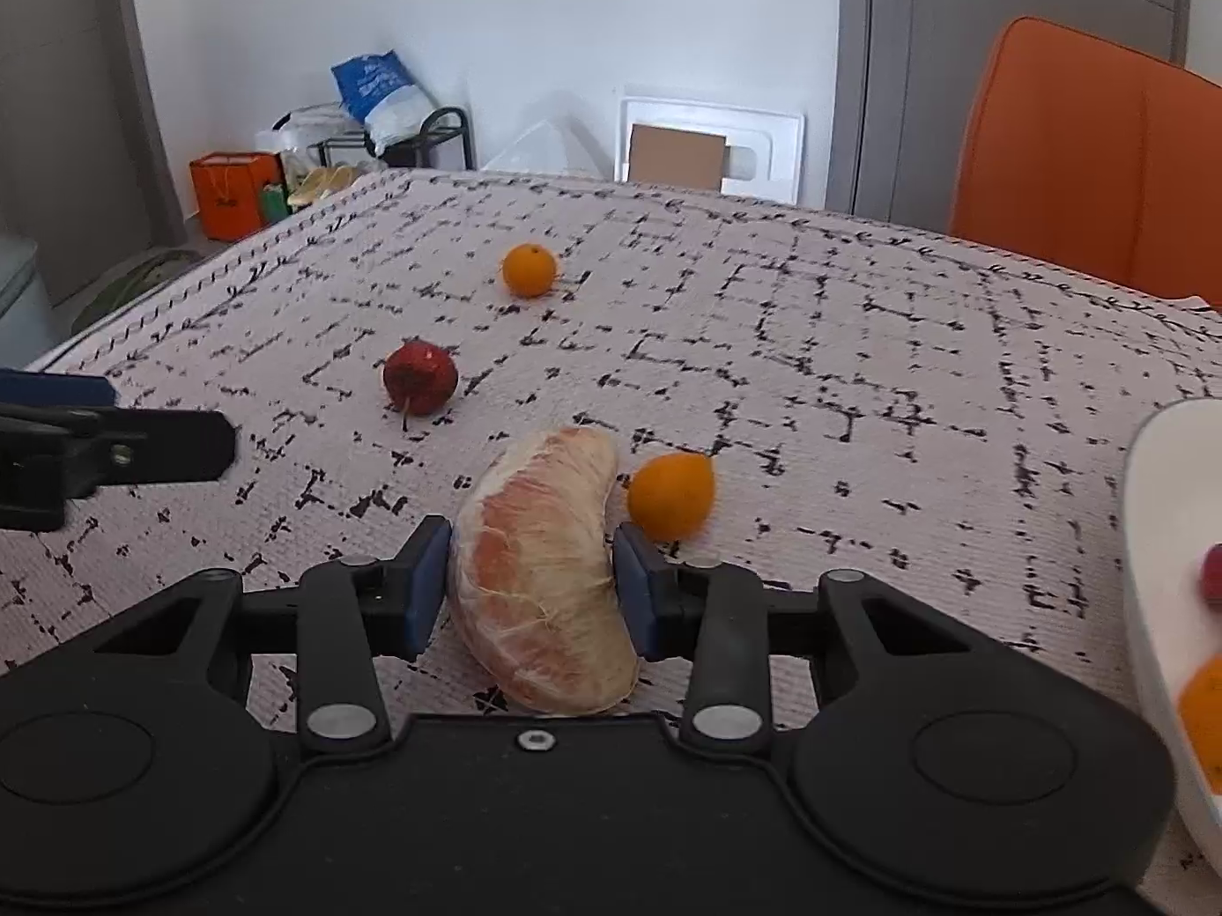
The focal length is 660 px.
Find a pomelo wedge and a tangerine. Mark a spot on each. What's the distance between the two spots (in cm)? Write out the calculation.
Pomelo wedge: pixel (544, 569), depth ~ 11.3 cm
Tangerine: pixel (670, 494), depth ~ 17.4 cm
Difference across the image ~ 3.5 cm
Depth difference = 17.4 - 11.3 = 6.1 cm
Total distance = sqrt(difference across the image**2 + depth difference**2) = sqrt(3.5**2 + 6.1**2) = 7.0 cm
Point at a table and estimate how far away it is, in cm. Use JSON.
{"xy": [870, 340], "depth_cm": 25.0}
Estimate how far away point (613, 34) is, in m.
1.49
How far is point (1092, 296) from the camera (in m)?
0.27
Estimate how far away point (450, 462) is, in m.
0.21
